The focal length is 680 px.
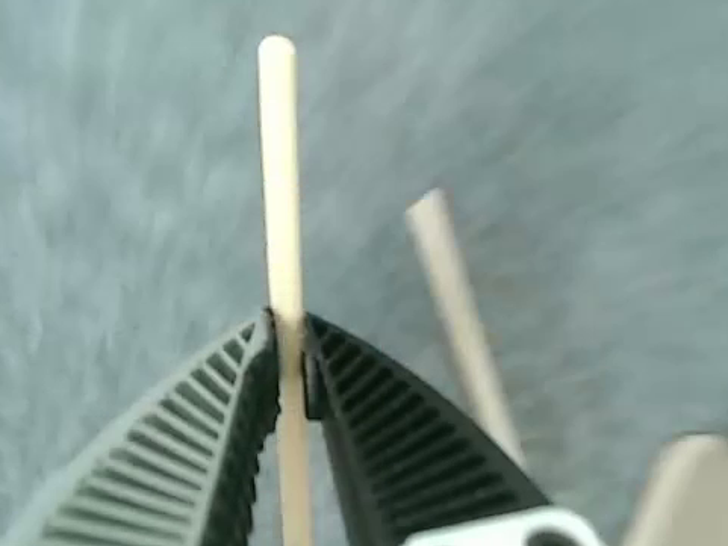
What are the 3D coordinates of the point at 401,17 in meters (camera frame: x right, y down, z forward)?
(0.011, -0.074, 0.194)

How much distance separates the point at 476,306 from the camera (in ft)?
0.683

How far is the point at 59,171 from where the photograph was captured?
17.3cm

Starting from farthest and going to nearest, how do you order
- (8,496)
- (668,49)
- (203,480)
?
(668,49), (8,496), (203,480)

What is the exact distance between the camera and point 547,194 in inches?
8.38

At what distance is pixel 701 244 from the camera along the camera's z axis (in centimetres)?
23.1

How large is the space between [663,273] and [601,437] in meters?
0.058

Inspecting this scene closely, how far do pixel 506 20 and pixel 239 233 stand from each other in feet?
0.335

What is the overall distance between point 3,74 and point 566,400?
0.608 ft

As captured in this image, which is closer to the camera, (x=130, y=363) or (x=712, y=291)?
(x=130, y=363)

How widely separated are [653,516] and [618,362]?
5.4 centimetres

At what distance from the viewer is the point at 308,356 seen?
119 mm

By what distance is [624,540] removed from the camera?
0.229m

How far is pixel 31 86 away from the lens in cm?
17.0

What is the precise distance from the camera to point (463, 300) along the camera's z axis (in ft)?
0.679

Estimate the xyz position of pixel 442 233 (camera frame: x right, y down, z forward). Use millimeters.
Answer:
(23, -12, 203)

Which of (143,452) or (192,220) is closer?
(143,452)

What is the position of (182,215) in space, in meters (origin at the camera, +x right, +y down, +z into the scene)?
(-0.049, -0.015, 0.182)

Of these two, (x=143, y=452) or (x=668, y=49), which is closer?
(x=143, y=452)

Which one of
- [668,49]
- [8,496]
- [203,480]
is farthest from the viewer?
[668,49]

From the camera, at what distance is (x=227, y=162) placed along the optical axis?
18.4cm

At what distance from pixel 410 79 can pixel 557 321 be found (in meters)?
0.088

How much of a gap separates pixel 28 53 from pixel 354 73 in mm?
85
